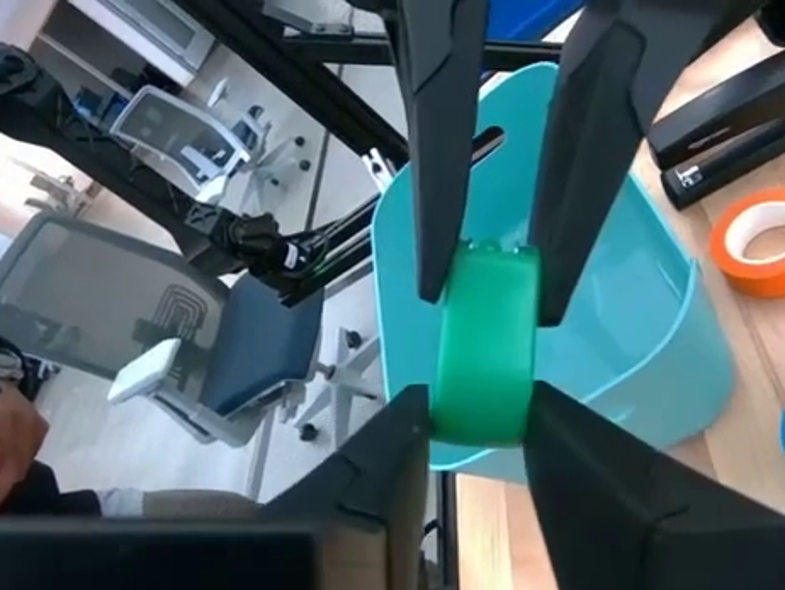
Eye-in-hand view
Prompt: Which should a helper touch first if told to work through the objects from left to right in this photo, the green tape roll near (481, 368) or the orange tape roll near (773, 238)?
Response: The green tape roll.

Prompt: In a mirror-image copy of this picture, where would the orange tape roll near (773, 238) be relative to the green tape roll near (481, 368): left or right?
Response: Left.

